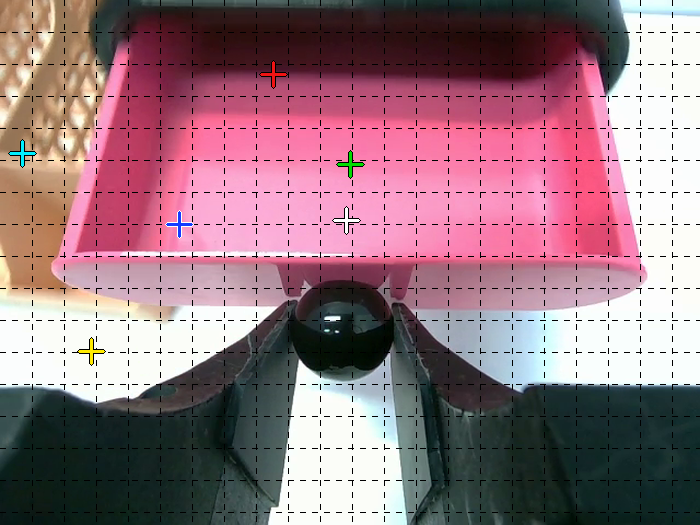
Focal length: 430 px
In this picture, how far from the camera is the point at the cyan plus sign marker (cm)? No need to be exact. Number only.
25
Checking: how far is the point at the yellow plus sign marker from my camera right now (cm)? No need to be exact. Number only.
28
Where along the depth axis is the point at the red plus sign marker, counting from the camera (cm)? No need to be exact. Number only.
19
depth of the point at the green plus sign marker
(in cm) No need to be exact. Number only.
17
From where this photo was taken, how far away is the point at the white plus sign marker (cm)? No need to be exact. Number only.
16
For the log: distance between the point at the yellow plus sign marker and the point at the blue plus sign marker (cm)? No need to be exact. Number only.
17
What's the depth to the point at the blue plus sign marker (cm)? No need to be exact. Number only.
17
